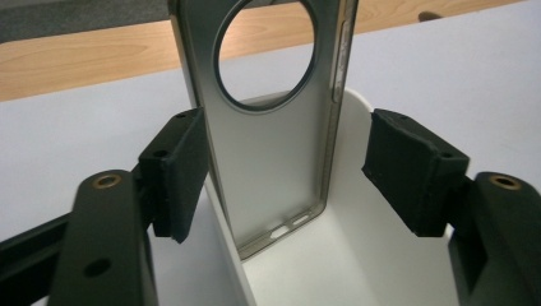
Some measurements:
Of the phone case at (281,147) and the tray at (356,254), the shallower in depth is the phone case.
Looking at the point at (407,214) and the point at (234,180), what sits nearer the lens is the point at (407,214).
The z-distance from the camera to the point at (304,260) is 19.7 cm.
Along the viewing axis, the point at (91,94) lies beyond the point at (397,186) by 13.9 cm.
